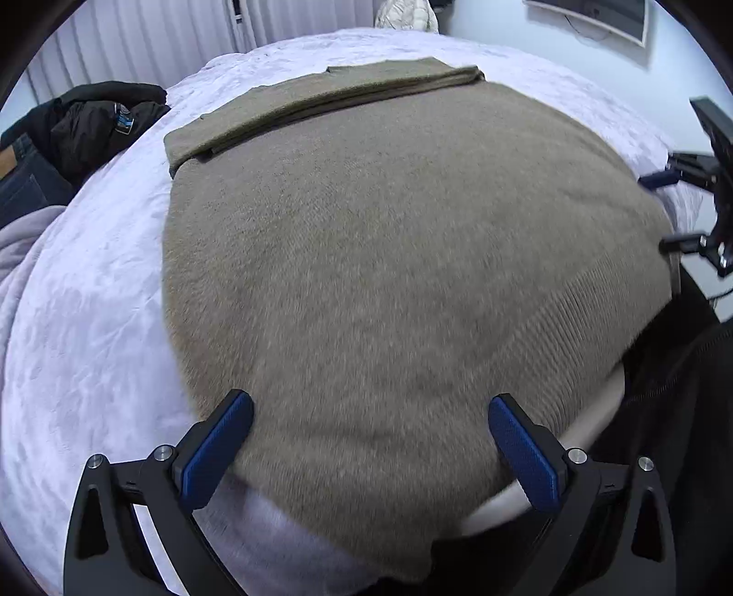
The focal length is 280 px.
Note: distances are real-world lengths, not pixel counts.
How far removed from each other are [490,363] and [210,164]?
0.844ft

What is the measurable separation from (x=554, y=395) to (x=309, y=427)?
0.098 m

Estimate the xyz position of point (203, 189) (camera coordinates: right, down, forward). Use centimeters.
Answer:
(-12.6, -9.4, 17.5)

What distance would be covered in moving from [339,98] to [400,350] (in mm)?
265

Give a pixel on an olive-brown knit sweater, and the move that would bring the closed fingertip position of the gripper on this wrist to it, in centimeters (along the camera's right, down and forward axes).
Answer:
[390,256], offset (1.0, -5.9, -0.8)

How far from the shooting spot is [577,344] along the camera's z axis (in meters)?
0.102

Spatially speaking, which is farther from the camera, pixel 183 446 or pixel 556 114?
pixel 556 114

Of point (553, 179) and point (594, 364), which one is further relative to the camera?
point (553, 179)

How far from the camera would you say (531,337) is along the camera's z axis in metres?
0.104

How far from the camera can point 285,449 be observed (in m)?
0.090

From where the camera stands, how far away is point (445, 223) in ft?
0.422

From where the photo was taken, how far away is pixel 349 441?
90mm

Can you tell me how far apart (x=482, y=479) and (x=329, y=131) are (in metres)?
0.253

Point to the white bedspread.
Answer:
(92, 298)

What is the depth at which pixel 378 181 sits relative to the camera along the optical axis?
0.495 feet

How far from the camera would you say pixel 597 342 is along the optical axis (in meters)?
0.102

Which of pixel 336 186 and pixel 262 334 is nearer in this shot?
pixel 262 334

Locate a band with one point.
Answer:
[330, 101]

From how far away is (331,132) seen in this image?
0.654 feet

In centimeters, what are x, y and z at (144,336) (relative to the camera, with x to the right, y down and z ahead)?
(-11.8, 1.3, 11.4)
